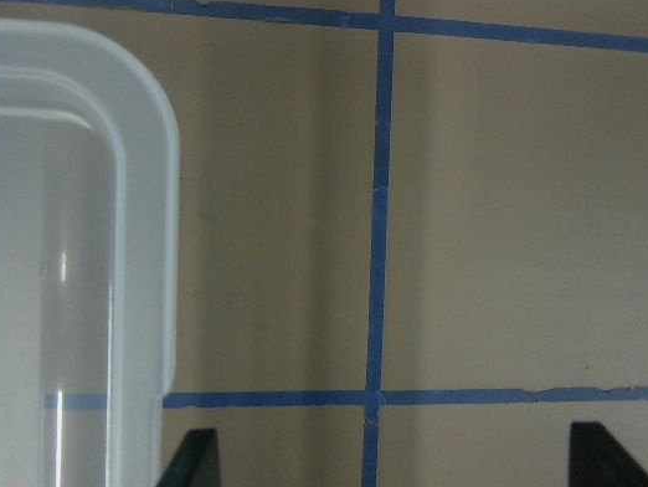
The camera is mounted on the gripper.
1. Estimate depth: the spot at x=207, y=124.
347 millimetres
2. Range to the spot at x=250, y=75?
347 millimetres
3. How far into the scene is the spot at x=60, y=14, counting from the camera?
333 millimetres
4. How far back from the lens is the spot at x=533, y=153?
371 millimetres
